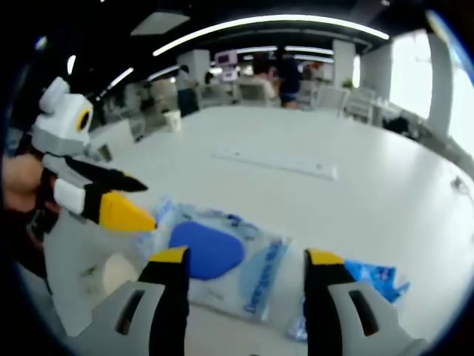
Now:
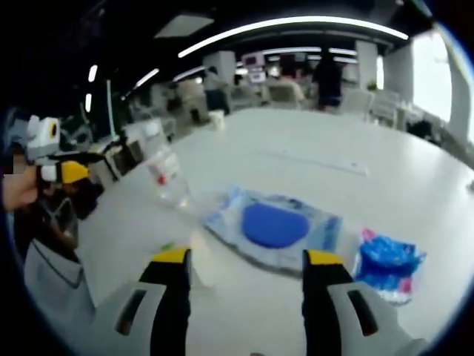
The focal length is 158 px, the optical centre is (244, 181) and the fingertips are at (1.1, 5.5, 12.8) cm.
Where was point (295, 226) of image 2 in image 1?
[228, 252]
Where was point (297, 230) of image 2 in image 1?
[229, 257]
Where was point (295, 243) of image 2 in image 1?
[225, 275]
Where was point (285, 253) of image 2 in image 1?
[212, 287]
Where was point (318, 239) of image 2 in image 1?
[254, 271]
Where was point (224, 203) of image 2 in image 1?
[155, 221]
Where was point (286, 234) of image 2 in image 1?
[216, 262]
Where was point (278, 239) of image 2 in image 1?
[206, 268]
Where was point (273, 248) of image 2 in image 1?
[199, 280]
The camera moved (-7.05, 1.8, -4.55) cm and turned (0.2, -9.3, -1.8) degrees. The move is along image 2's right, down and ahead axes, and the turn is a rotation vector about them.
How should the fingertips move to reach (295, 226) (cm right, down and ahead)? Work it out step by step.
Match in image 1: (228, 252)
Lens distortion: too large to triangulate
Estimated depth ≈ 21.6 cm
Right of the camera ≈ 7.6 cm
Down from the camera ≈ 6.6 cm
Offset = (right, down, depth) − fingertips = (7.6, 6.6, 21.6) − (1.1, 5.5, 12.8) = (6.5, 1.1, 8.8) cm
Would the fingertips close on that exact spot? no
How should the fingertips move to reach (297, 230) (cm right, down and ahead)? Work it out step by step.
Match in image 1: (229, 257)
Lens distortion: too large to triangulate
Estimated depth ≈ 21.1 cm
Right of the camera ≈ 7.7 cm
Down from the camera ≈ 7.1 cm
Offset = (right, down, depth) − fingertips = (7.7, 7.1, 21.1) − (1.1, 5.5, 12.8) = (6.6, 1.6, 8.3) cm
Would the fingertips close on that exact spot? no
